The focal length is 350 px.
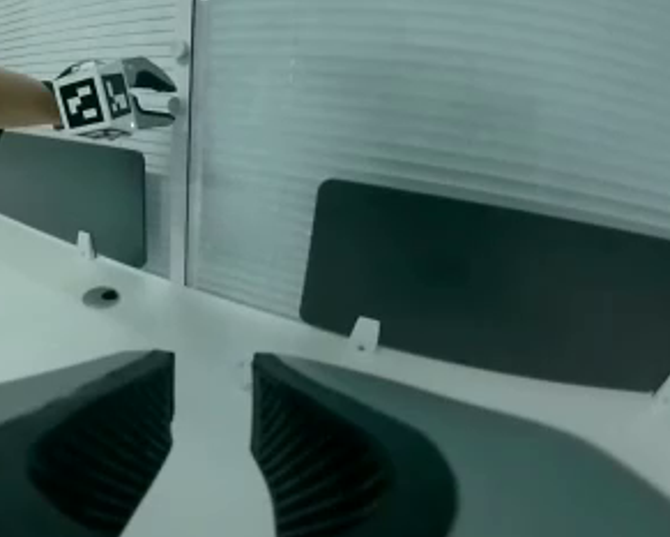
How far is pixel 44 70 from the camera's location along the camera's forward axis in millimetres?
477

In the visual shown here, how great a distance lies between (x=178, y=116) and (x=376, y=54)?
31.8cm

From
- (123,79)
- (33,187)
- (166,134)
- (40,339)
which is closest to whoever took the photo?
(123,79)

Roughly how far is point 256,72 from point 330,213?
0.770 feet

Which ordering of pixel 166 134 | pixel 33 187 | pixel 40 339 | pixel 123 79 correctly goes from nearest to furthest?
pixel 123 79 < pixel 40 339 < pixel 166 134 < pixel 33 187

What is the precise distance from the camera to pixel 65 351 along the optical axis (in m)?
0.399

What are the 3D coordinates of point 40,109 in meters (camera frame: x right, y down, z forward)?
(-0.322, -0.169, 0.265)

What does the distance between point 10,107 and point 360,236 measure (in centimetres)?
46.7

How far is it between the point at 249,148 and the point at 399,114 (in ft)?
0.738

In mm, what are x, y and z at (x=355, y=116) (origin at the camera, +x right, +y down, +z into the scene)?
(37, -205, 464)

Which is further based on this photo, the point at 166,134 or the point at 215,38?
the point at 166,134

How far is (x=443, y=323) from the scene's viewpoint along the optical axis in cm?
52.8

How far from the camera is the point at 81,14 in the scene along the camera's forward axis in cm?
42.2

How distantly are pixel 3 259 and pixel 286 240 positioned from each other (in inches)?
23.19

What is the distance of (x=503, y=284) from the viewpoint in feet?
1.608

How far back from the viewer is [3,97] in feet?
0.721

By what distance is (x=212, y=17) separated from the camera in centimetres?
41.8

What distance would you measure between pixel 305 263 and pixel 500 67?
15.30 inches

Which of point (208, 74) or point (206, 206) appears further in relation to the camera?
point (206, 206)

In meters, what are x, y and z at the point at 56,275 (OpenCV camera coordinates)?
(-0.509, 0.039, 0.521)

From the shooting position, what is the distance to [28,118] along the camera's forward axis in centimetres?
25.9

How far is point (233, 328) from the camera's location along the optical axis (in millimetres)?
541

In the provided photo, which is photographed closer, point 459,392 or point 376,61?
point 376,61
